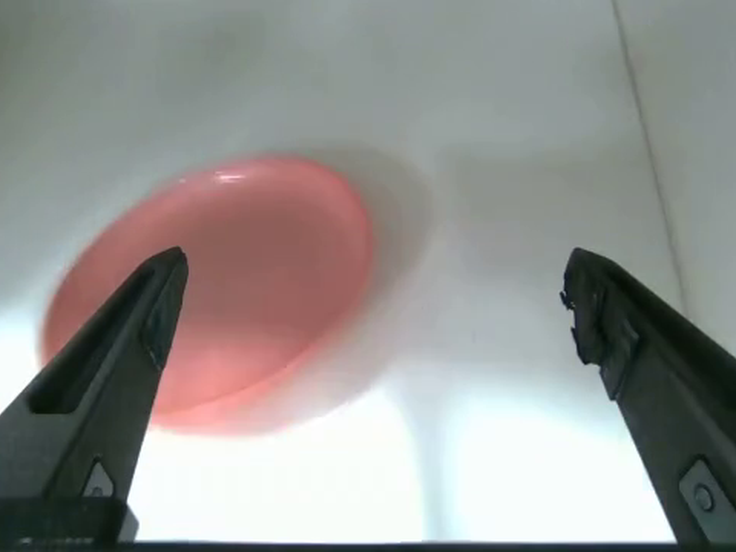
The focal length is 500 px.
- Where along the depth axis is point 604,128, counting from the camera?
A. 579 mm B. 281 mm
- B
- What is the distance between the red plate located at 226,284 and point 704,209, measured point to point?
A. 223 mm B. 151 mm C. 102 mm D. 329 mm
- A
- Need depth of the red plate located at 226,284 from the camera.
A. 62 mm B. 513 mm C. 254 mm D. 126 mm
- C
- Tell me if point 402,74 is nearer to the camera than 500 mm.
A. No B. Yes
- B
